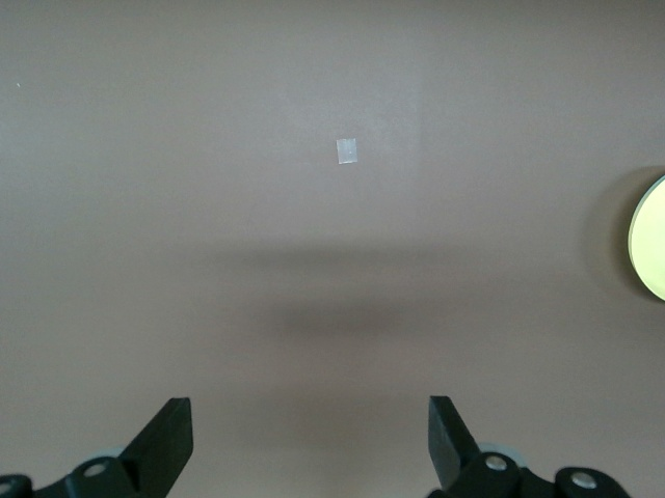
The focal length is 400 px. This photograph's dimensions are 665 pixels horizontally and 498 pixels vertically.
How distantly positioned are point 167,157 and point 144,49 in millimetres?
132

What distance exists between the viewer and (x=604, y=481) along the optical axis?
0.09 metres

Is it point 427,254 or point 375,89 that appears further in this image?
point 427,254

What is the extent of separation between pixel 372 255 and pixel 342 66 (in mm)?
240

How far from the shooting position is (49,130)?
51.5 centimetres

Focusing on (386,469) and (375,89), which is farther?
(386,469)

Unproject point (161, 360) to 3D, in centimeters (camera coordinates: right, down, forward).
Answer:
(-25.2, 15.5, 57.9)

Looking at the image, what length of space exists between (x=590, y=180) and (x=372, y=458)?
0.49m

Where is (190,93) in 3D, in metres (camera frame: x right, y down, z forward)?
(-0.181, -0.200, 0.501)

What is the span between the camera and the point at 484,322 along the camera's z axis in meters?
0.55

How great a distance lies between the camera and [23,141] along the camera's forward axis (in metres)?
0.52

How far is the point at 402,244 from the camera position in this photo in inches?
21.02

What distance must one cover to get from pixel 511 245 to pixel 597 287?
0.14 meters

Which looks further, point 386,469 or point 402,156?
point 386,469

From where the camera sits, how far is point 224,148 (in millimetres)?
515

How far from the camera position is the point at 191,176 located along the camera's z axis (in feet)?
1.72

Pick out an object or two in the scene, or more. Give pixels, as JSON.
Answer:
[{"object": "yellow plate", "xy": [653, 249]}]

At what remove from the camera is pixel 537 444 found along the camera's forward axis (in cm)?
58.3
